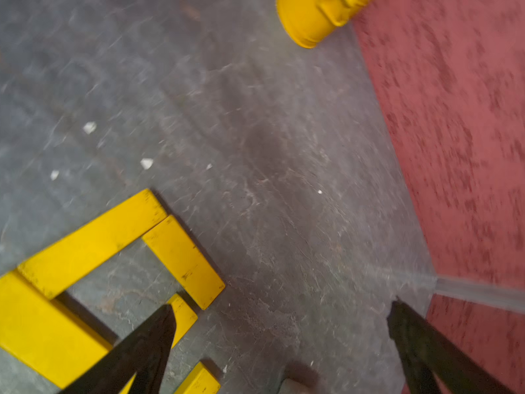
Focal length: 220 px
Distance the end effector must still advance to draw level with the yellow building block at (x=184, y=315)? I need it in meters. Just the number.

0.074

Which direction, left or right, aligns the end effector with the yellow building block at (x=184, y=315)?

left

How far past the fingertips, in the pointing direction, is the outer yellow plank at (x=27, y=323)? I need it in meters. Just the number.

0.032

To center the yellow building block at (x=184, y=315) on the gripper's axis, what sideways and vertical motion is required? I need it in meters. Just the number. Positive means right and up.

[-0.092, -0.101]

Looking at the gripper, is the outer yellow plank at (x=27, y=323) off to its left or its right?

left

